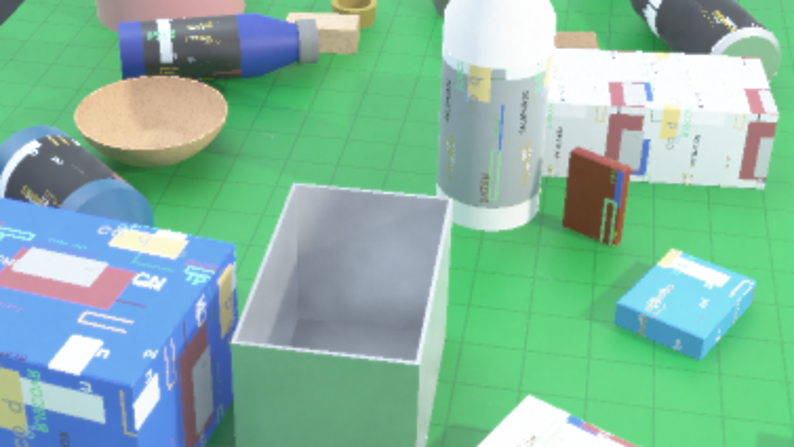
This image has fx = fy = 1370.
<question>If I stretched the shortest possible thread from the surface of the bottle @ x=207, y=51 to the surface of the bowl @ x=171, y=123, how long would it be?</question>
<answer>1.0in.</answer>
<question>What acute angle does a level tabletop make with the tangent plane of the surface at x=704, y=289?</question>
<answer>0°.</answer>
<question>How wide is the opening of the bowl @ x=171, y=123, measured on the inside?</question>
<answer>3.6in.</answer>
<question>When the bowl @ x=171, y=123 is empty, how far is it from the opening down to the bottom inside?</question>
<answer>1.0in.</answer>
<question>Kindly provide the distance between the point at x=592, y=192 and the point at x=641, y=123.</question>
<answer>2.8in.</answer>
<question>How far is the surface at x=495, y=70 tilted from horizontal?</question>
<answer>90°.</answer>
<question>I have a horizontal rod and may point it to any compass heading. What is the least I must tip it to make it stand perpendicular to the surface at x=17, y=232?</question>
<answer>90°.</answer>
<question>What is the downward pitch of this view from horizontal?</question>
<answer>33°.</answer>
